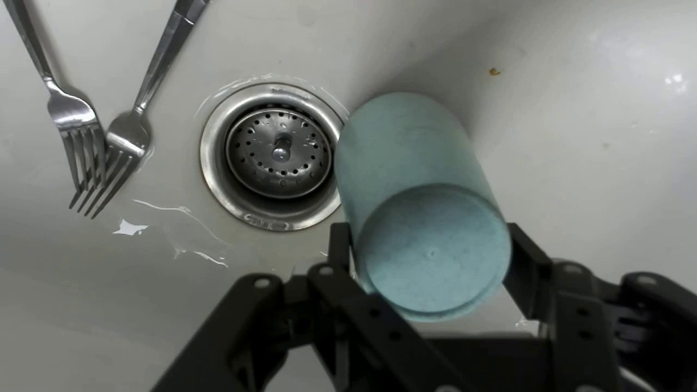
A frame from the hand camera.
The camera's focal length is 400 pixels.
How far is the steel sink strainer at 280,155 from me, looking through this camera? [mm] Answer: approximately 323 mm
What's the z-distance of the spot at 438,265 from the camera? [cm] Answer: approximately 17.4 cm
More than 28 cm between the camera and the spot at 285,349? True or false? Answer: false
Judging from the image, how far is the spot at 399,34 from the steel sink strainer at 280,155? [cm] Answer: approximately 12.9 cm
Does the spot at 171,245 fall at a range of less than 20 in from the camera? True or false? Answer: true
